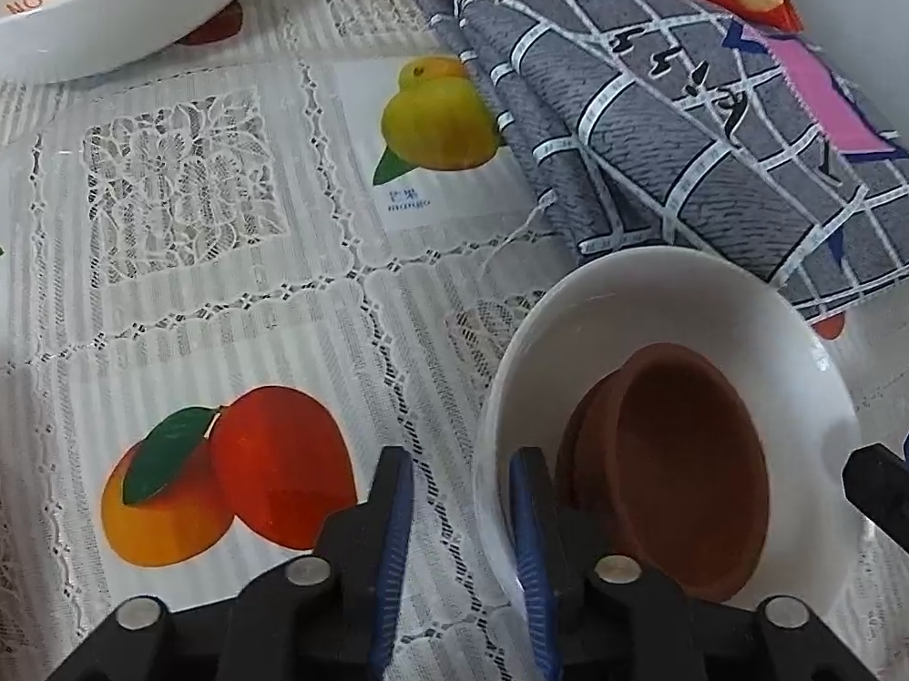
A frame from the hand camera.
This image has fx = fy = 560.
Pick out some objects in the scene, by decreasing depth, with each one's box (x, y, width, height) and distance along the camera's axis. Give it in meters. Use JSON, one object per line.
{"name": "white bowl", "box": [474, 247, 388, 368], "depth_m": 0.152}
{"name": "brown cup", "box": [557, 343, 212, 258], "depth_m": 0.144}

